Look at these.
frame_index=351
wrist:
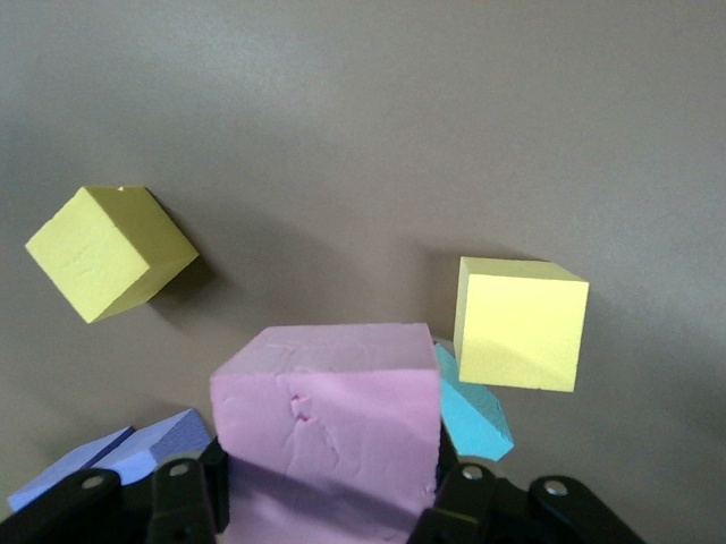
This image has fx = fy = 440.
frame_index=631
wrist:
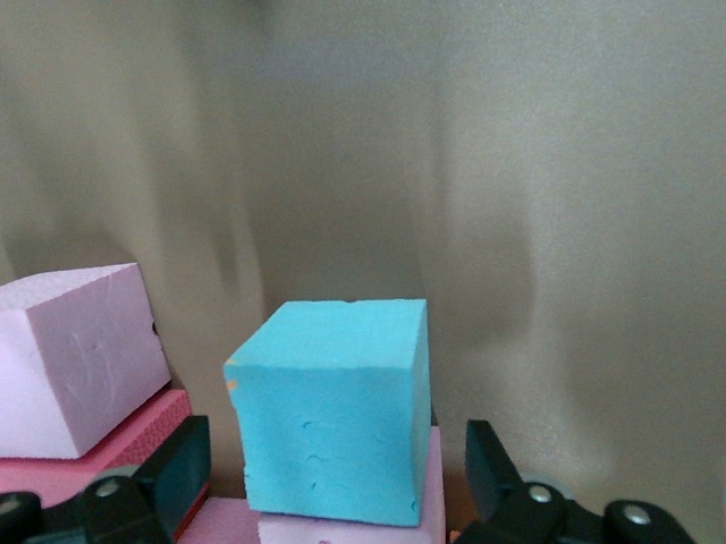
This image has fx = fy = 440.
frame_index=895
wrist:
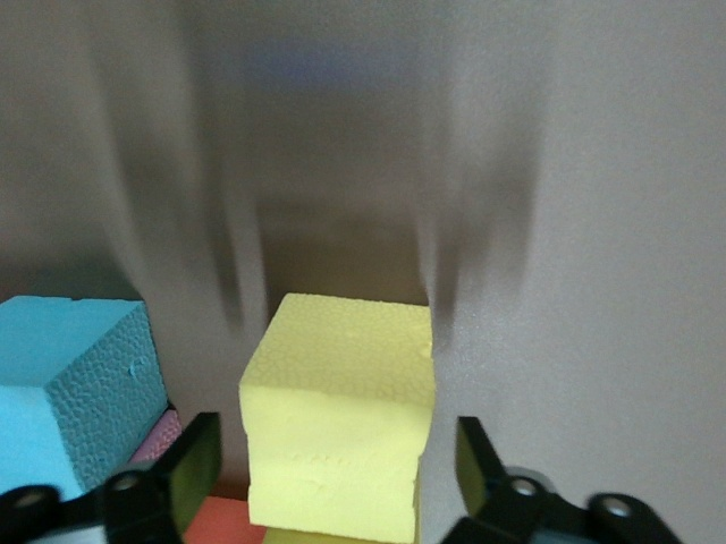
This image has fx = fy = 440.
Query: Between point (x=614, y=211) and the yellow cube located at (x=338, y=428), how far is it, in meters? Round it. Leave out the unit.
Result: 0.12
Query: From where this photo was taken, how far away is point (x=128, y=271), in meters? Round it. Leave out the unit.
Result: 0.19
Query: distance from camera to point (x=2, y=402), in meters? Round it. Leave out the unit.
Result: 0.14
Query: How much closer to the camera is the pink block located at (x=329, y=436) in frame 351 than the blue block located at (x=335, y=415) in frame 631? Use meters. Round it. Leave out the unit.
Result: 0.02
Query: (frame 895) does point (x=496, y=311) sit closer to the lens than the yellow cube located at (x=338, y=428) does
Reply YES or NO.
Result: NO.
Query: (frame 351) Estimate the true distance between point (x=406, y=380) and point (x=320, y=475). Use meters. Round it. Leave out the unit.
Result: 0.04
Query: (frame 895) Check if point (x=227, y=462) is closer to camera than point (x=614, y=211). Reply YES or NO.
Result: NO.
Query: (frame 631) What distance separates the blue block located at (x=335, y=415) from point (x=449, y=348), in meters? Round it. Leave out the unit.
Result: 0.07
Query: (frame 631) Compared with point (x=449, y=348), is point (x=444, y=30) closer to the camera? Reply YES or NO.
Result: YES.
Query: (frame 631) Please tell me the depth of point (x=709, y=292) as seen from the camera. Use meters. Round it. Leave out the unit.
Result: 0.16
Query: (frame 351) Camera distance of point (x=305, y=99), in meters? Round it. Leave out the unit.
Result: 0.28
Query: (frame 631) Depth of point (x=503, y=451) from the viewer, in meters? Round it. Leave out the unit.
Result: 0.13
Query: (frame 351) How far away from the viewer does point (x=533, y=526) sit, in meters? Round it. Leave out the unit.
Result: 0.10
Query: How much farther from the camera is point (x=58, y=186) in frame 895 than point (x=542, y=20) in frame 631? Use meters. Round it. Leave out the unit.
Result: 0.03
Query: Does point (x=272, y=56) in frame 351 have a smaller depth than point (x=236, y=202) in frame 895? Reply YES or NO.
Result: NO.
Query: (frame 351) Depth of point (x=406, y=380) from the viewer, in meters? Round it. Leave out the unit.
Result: 0.11
